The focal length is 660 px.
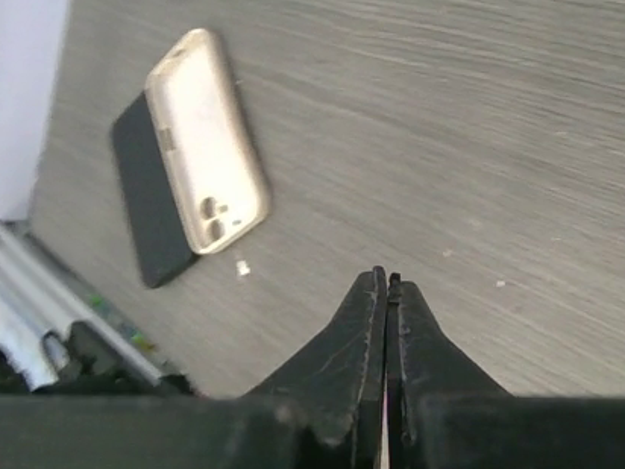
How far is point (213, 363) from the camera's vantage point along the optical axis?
482 millimetres

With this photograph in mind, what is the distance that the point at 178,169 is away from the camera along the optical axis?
502 mm

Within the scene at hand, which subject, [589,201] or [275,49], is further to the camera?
[275,49]

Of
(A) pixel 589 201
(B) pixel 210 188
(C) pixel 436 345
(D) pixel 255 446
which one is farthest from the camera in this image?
(B) pixel 210 188

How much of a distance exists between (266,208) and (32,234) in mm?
355

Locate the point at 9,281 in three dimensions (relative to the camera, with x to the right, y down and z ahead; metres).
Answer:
(-0.307, 0.048, 0.718)

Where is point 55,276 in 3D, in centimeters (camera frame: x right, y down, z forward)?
(-23.7, 3.9, 64.9)

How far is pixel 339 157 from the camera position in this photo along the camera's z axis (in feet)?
1.288

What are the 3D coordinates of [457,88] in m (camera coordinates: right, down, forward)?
(0.075, -0.076, 0.332)

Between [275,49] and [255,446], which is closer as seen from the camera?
[255,446]

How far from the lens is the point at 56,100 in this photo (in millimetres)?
652

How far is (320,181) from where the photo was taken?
403mm

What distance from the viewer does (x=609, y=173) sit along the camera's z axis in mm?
276

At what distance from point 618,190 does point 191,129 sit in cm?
31.4

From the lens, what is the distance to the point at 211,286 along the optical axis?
1.580 feet

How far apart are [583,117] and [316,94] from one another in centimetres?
17.3

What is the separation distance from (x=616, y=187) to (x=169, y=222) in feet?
1.092

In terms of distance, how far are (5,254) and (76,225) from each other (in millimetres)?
149

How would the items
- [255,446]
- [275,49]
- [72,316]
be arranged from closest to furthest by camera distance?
1. [255,446]
2. [275,49]
3. [72,316]

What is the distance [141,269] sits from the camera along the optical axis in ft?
1.743

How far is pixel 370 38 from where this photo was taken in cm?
37.3

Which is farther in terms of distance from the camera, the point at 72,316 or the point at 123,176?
the point at 72,316

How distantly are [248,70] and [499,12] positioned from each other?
193 millimetres
